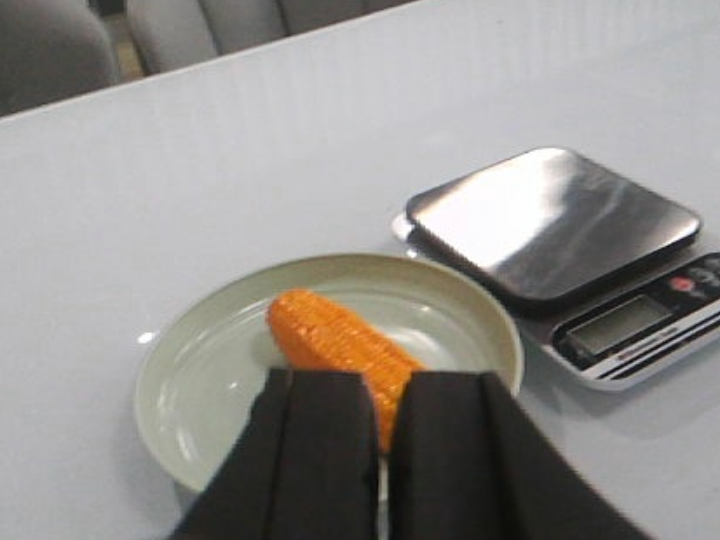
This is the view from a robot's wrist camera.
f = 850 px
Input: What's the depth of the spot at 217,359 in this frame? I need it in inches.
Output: About 18.8 in.
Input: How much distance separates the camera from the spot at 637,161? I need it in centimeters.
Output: About 63.4 cm.
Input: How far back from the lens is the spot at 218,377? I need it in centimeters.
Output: About 46.6 cm.
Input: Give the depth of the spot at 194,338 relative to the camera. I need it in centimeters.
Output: About 48.3 cm.
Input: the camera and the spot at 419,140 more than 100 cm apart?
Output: No.
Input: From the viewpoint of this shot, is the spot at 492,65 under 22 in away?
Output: No.
